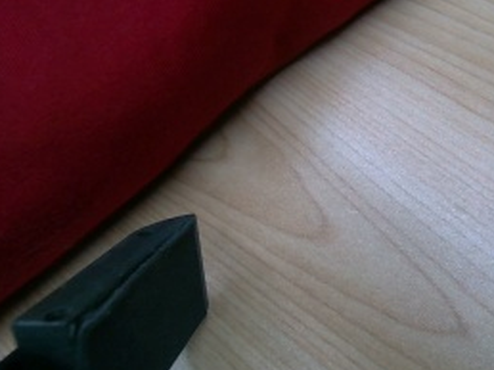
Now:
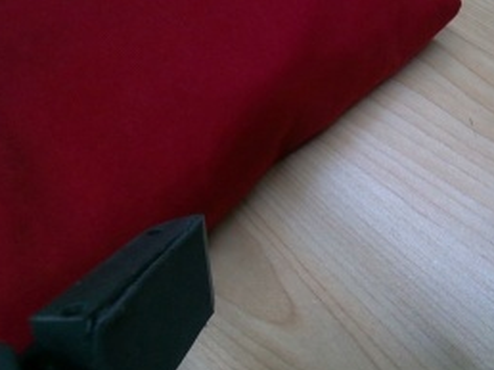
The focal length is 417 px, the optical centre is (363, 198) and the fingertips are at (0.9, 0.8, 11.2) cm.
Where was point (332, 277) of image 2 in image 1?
[371, 183]
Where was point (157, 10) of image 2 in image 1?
out of view
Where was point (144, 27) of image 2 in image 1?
out of view
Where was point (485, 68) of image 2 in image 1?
out of view
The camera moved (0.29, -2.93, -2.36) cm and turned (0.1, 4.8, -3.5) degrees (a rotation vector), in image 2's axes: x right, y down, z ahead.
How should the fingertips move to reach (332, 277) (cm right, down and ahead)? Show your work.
Same point in image 1: (371, 183)
Lens distortion: small
With the camera's turn undone = (371, 183) rotated by (-0.1, -4.8, 3.5) degrees = (337, 183)
Disparity in y = 183 - 277 = -94 px
Pixels from centre = 183 - 198 = -15 px
Depth = (focal length · move down - pixels from centre · move ahead) / disparity = (417 · (-2.93) - (-15) · (-2.36)) / (-94) = (-1221.81 - 35.4) / (-94) = -1257.21 / (-94) = 13.4 cm
Right of the camera = (x - centre x) · depth / focal length = (332 - 363) · 13.4 / 417 = -1.0 cm
Down from the camera = (y - centre y) · depth / focal length = (277 - 198) · 13.4 / 417 = 2.5 cm
Offset = (right, down, depth) - fingertips = (-1.0, 2.5, 13.4) - (0.9, 0.8, 11.2) = (-1.9, 1.7, 2.2) cm
Would closing now pinch that exact spot? no
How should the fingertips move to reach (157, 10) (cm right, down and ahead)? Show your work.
Same point in image 1: out of view, so can't triangulate
Depth ≈ 12.3 cm
Right of the camera = (x - centre x) · depth / focal length = (157 - 363) · 12.3 / 417 = -6.1 cm
Down from the camera = (y - centre y) · depth / focal length = (10 - 198) · 12.3 / 417 = -5.5 cm
Offset = (right, down, depth) - fingertips = (-6.1, -5.5, 12.3) - (0.9, 0.8, 11.2) = (-7.0, -6.3, 1.1) cm
Would closing now pinch that exact spot? no
